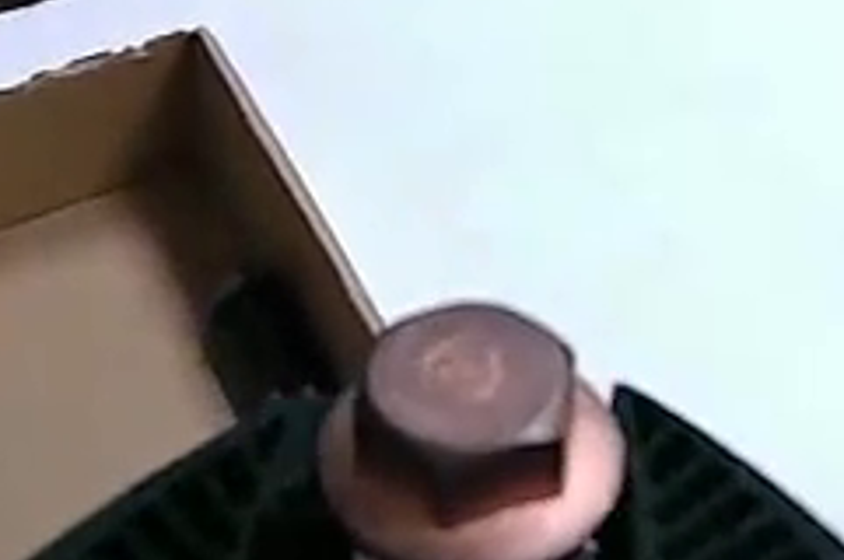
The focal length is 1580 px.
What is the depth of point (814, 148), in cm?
47.2
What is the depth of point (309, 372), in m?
0.406
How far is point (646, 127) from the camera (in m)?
0.479
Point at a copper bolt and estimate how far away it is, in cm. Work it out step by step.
Position in the image: (471, 463)
Edge pixels: (347, 530), (577, 377)
Size in pixels = sqrt((577 - 347)^2 + (530 - 377)^2) = 276 px
Real size: about 2.0 cm
Depth = focal length * real size / size in pixels = 1580 * 2.0 / 276 = 11.4 cm
